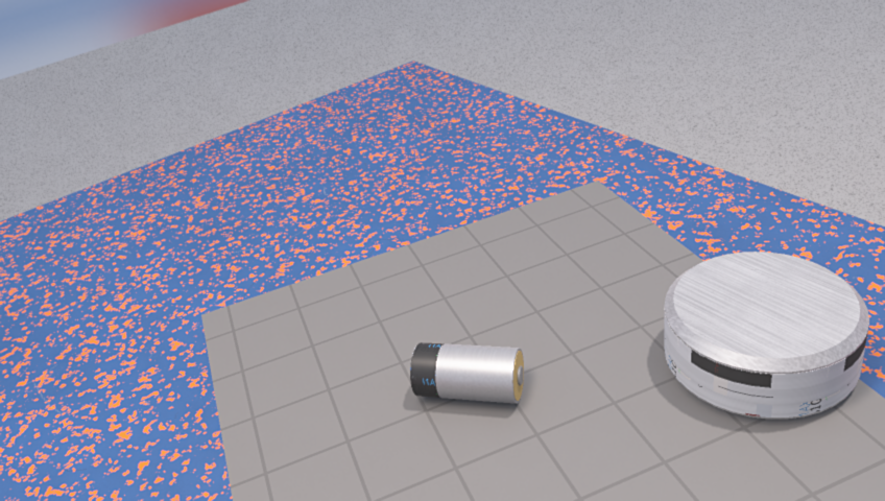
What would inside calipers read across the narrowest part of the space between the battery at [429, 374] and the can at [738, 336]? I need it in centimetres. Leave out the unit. 6.7
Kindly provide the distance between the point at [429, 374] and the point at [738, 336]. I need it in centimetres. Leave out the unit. 13.8
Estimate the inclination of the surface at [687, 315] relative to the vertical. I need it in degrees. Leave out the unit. 90
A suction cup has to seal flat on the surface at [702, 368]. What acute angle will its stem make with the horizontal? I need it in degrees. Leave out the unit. 0
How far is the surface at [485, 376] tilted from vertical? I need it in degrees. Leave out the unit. 38
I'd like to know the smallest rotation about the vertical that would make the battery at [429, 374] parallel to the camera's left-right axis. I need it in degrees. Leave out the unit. 15
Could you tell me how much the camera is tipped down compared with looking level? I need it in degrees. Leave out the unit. 33
